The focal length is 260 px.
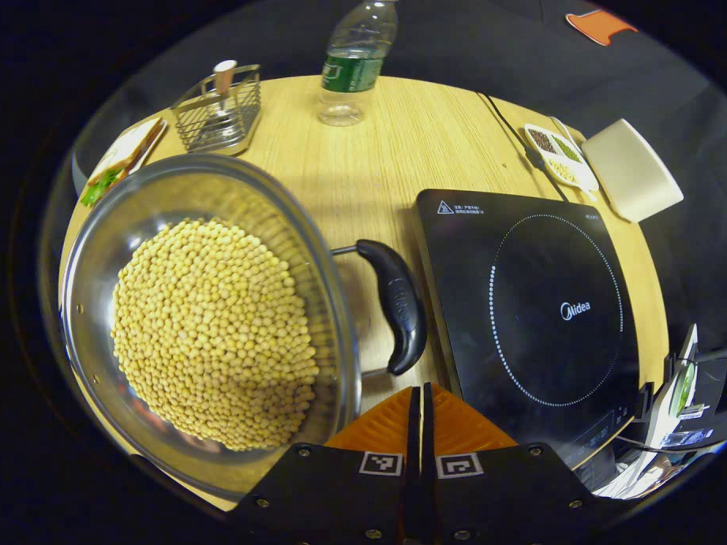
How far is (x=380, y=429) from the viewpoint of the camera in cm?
8.5

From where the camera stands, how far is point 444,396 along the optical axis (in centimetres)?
10.8

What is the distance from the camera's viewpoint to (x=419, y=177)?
216mm

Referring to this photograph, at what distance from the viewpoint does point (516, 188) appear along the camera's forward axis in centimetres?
23.2

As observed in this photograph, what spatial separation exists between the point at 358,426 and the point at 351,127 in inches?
11.15

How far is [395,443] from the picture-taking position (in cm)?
7.4

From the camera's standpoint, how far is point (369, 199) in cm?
20.1

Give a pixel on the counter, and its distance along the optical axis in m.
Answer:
(387, 160), 0.217 m

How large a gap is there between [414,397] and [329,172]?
202 mm

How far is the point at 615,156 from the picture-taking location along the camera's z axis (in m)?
0.220

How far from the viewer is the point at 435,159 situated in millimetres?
227

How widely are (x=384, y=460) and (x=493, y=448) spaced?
0.129 feet

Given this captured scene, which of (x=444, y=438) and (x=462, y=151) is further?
(x=462, y=151)

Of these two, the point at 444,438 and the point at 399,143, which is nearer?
the point at 444,438

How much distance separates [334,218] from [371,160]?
79 millimetres

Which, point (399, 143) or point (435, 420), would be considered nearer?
point (435, 420)

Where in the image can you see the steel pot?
(150,192)

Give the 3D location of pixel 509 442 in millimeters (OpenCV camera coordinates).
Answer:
(49, 72, 61)

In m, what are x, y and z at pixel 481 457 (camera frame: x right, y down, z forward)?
(0.033, 0.068, 0.054)
